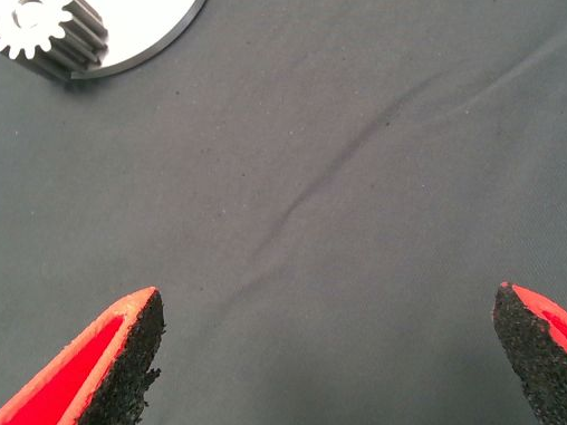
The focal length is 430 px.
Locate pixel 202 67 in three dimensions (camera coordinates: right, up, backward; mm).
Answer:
(-38, 69, -204)

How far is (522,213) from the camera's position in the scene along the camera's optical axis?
180 millimetres

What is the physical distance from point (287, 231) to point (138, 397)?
0.11 m

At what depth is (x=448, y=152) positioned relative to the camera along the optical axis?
186mm

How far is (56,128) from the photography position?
20.9 centimetres

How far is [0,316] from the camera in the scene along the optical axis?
0.20 metres

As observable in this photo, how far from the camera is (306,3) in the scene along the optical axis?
20.2 centimetres

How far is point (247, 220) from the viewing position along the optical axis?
19.3 cm

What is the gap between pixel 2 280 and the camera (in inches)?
7.98

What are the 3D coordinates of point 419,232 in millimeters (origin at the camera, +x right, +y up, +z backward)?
(58, -9, -184)

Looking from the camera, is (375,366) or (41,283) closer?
(375,366)

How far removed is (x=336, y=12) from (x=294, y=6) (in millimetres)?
21

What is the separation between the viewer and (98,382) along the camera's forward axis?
69 millimetres

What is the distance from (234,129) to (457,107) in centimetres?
10.0

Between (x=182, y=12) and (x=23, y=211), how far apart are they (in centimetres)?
12.1

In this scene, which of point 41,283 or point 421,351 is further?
point 41,283

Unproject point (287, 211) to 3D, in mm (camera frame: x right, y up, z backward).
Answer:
(2, 1, -192)

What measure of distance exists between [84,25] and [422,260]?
182 millimetres

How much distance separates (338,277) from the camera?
18.6cm

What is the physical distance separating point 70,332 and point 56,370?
142 mm
